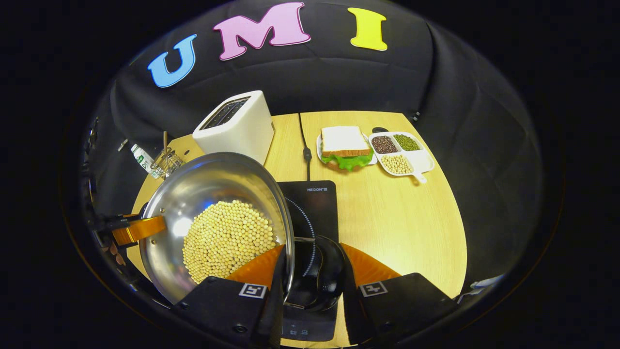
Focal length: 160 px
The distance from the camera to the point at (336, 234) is two hundred thirteen millimetres.
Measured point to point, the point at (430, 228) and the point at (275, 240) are two hundred eighty-four millimetres apart.
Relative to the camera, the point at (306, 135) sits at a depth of four hundred forty-five millimetres.
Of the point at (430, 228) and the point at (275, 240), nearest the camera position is the point at (275, 240).
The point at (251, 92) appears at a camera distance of three hundred fifty-three millimetres.
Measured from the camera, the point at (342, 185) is three hundred nineteen millimetres away.
